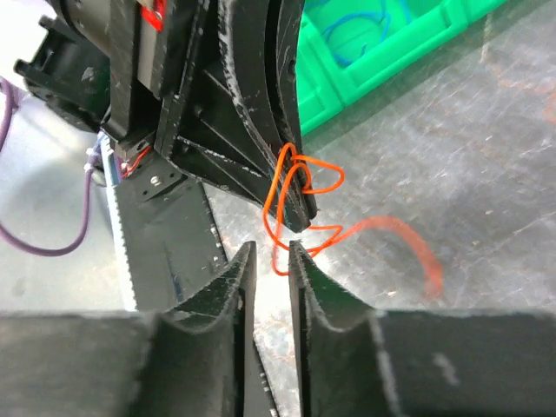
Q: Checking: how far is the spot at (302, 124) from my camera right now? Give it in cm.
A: 30.7 cm
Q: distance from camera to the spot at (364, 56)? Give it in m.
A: 0.288 m
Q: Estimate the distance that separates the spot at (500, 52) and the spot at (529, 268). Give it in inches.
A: 7.3 in
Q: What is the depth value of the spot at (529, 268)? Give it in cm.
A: 23.5 cm
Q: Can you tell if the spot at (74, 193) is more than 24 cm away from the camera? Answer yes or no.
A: yes
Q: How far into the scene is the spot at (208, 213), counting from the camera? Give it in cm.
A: 36.1 cm
